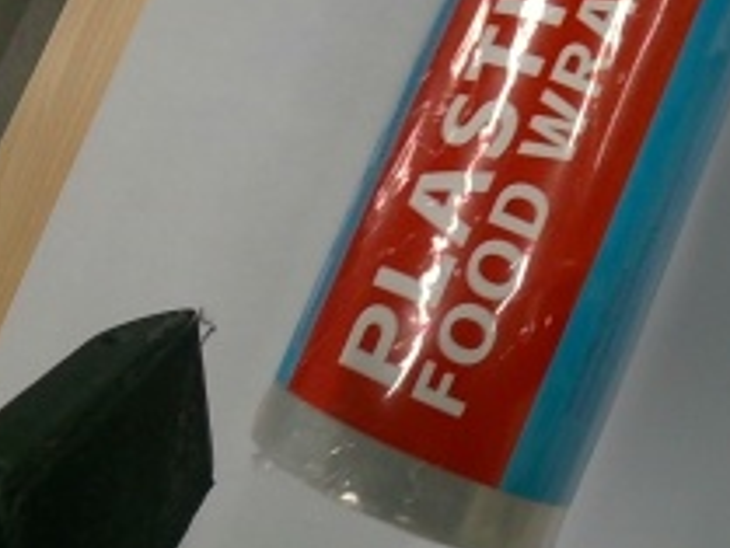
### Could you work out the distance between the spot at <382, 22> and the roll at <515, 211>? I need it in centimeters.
Roughly 26.2 cm.

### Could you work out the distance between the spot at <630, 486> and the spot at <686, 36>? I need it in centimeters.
Roughly 16.6 cm.

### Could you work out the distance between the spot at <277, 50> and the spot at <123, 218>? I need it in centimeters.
Roughly 10.9 cm.

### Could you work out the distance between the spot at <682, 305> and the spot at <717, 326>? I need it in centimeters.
Roughly 1.3 cm.

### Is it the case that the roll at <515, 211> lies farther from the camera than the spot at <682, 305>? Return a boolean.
False

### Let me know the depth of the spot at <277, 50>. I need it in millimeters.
It's about 374 mm away.

